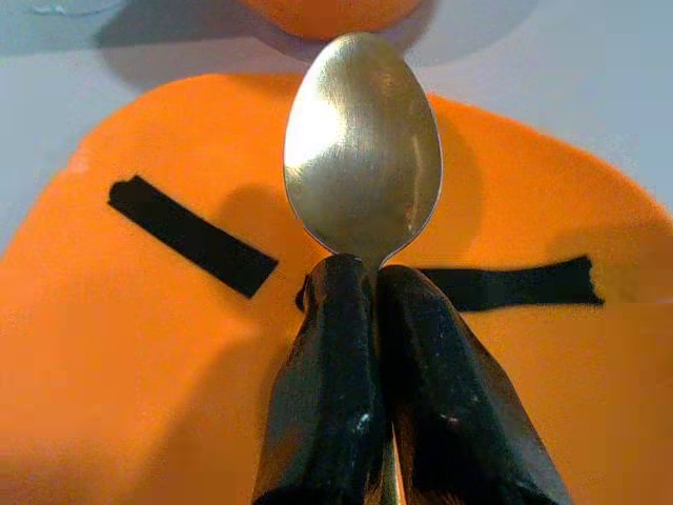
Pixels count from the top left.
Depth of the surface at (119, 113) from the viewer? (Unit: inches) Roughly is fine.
7 inches or so.
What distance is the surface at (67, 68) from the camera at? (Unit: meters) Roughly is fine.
Somewhere near 0.22 meters.
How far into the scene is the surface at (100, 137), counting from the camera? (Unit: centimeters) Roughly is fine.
17 centimeters, roughly.
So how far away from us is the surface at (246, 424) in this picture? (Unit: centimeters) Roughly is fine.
Looks like 12 centimeters.
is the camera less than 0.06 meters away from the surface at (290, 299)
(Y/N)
N.
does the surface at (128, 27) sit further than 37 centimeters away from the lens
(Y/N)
N.
